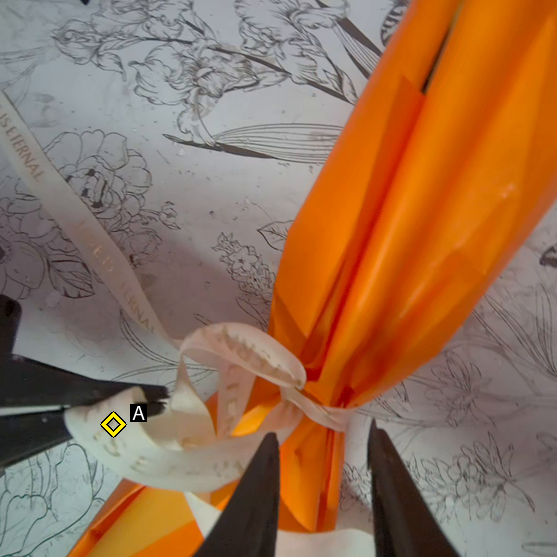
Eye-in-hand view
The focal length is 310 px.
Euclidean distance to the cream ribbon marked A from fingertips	6.9 centimetres
